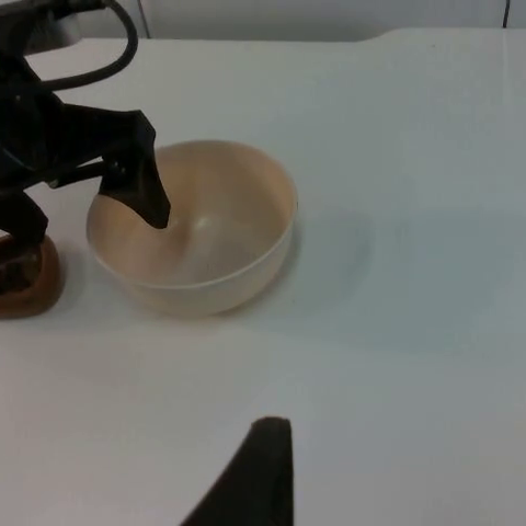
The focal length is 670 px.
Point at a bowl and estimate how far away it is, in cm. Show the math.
Location: (223, 247)
Edge pixels: (124, 285), (280, 166)
Size in the image = sqrt((280 - 124)^2 + (285 - 166)^2) = 196 px
Physical size: about 14.1 cm
Depth = focal length * physical size / size in the image = 670 * 14.1 / 196 = 48.2 cm
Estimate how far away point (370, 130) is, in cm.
61.6
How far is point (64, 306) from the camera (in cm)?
50.3
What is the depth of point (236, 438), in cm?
42.3
